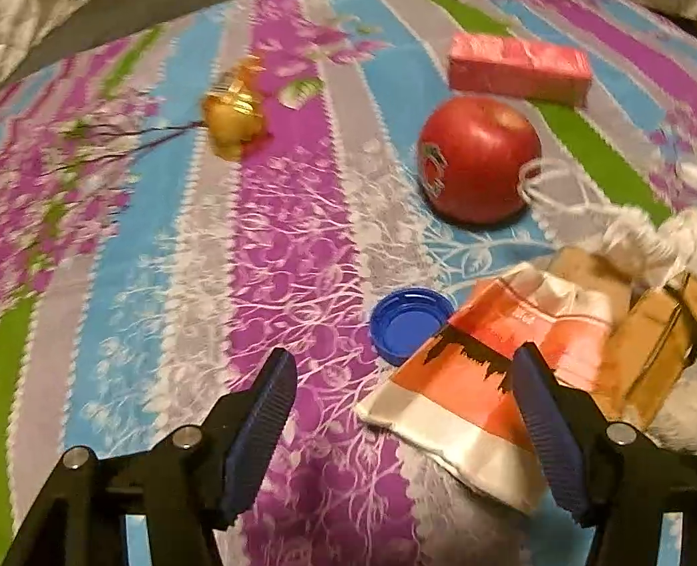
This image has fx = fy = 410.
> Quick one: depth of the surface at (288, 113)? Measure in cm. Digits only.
33.5
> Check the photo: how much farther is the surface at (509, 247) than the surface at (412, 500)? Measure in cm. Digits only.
7.1
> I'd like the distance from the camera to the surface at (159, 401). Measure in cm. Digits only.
19.5
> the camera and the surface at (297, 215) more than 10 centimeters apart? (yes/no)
yes
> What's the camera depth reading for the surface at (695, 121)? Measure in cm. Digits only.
27.4
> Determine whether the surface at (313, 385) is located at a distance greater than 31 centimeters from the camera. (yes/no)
no
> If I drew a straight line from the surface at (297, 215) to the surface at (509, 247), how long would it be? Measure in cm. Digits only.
13.4
